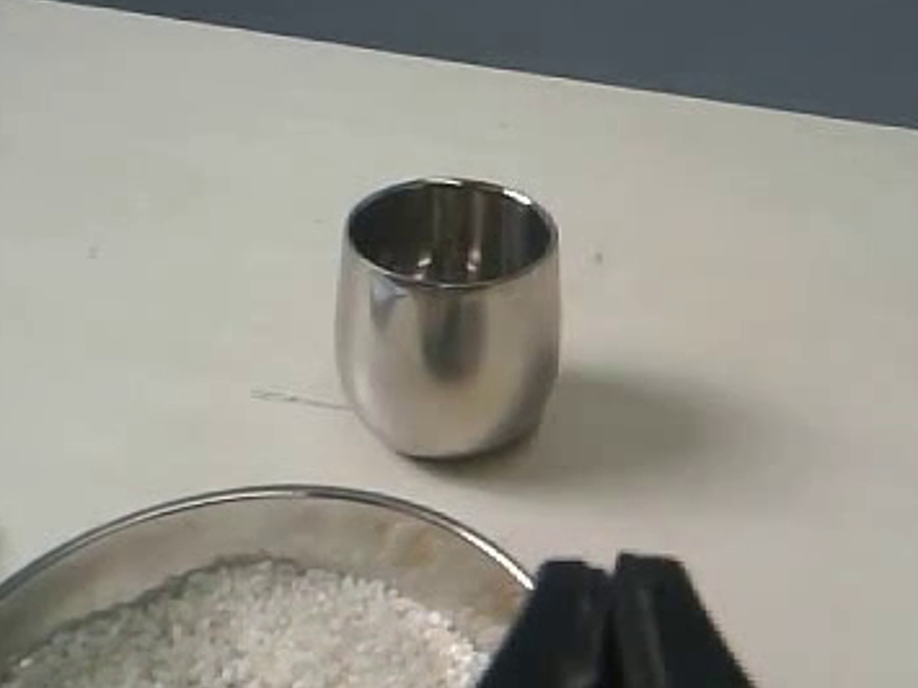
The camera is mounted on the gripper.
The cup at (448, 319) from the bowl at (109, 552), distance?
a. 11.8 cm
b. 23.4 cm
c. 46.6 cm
a.
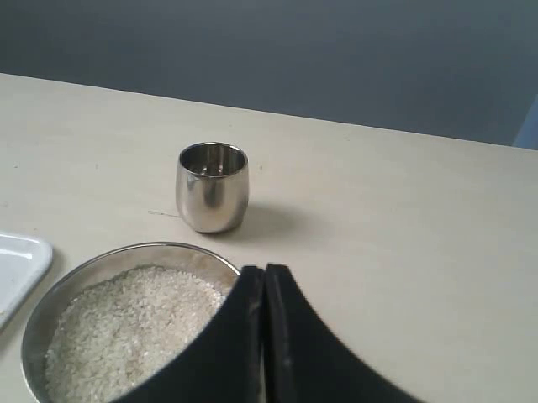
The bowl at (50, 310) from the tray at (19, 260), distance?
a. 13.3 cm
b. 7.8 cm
a.
